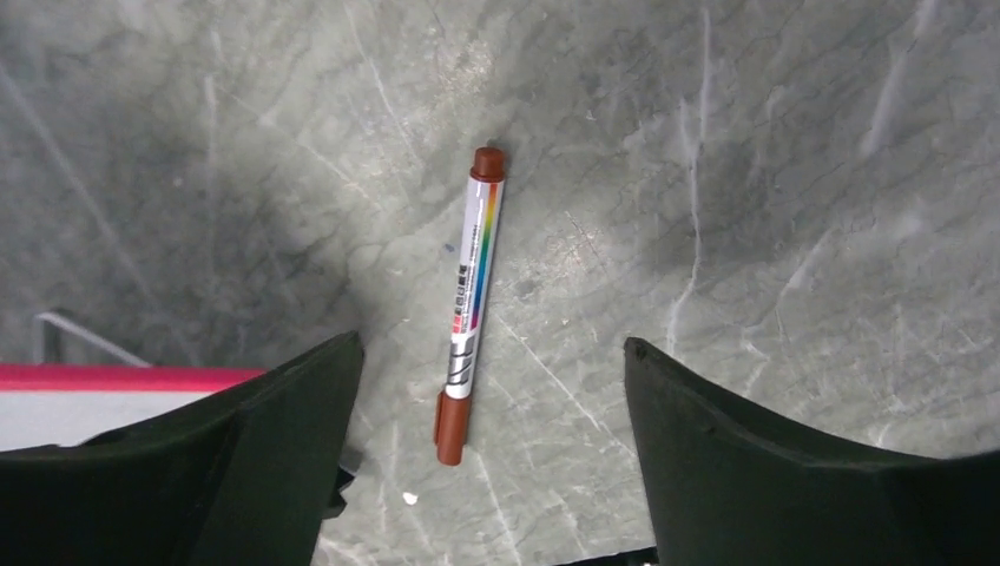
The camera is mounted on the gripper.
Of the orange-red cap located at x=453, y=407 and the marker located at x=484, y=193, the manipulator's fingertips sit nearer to the marker.
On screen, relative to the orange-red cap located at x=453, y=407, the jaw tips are higher.
